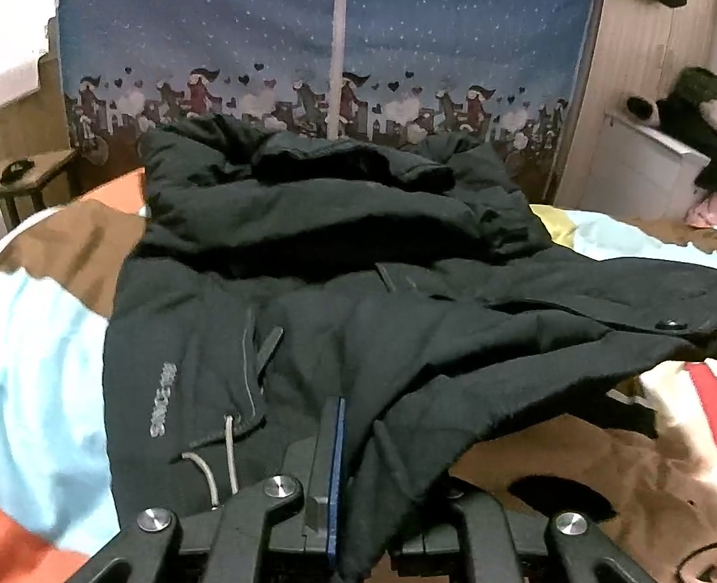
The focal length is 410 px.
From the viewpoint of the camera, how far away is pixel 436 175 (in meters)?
0.495

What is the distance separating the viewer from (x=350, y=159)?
45.5 cm

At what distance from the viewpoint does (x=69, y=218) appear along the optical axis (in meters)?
0.370

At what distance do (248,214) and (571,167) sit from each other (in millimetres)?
1329

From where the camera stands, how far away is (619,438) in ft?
1.061

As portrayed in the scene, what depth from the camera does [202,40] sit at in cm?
80.3

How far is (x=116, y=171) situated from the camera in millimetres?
991

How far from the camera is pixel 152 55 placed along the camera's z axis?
0.808 m

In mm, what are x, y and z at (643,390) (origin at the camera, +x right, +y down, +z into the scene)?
(329, 111, 373)

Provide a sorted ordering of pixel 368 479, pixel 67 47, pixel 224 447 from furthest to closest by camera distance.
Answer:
pixel 67 47, pixel 224 447, pixel 368 479

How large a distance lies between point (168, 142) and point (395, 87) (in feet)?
2.311

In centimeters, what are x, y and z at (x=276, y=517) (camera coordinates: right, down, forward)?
(-1.6, 4.3, 6.8)

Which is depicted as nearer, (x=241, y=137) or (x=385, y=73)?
(x=241, y=137)

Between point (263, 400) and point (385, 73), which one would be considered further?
point (385, 73)

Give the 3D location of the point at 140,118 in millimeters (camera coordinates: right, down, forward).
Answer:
(-584, -470, 908)

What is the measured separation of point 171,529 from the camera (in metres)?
0.061

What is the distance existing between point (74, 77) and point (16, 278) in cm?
89.9

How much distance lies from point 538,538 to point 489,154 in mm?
609

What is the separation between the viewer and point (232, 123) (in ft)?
1.538

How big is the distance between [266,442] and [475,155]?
1.765ft

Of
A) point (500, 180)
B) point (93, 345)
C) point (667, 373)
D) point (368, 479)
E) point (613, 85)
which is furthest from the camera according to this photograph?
point (613, 85)

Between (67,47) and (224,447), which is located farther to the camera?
(67,47)

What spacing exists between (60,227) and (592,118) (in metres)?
1.508
